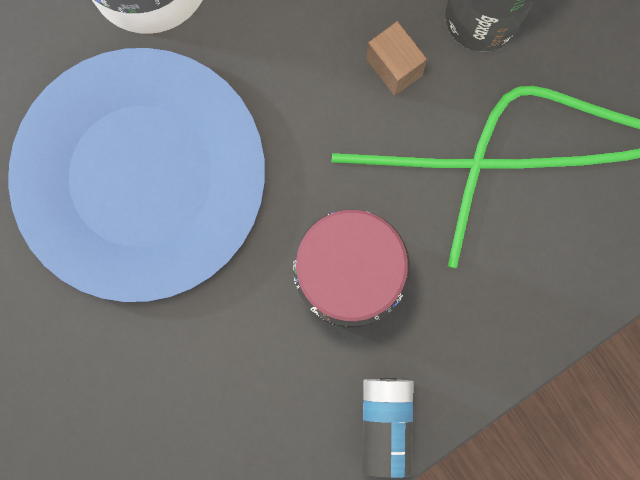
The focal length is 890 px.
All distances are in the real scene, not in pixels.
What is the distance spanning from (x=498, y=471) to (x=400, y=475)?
2.654ft

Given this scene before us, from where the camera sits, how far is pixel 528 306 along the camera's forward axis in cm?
61.1

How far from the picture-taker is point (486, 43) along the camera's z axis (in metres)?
0.609

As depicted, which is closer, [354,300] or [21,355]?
[354,300]

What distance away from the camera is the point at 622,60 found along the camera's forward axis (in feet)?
2.060

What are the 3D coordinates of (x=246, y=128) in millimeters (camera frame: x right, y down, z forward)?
(-51, -77, 615)

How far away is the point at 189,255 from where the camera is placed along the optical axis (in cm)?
60.9

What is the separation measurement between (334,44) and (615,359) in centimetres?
88.8

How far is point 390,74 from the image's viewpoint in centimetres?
59.8

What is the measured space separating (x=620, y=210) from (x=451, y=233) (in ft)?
0.387

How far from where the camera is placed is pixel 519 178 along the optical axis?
2.036 ft

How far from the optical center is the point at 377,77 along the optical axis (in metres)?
0.631

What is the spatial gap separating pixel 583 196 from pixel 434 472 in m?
0.804

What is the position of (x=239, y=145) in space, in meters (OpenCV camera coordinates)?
(-0.056, -0.065, 0.615)

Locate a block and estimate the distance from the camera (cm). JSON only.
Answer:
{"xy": [396, 58], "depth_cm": 59.2}

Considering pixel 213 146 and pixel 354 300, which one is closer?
pixel 354 300

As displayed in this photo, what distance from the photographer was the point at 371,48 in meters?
0.597

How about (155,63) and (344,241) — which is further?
(155,63)

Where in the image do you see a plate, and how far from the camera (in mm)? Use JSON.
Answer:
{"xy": [136, 174], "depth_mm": 623}
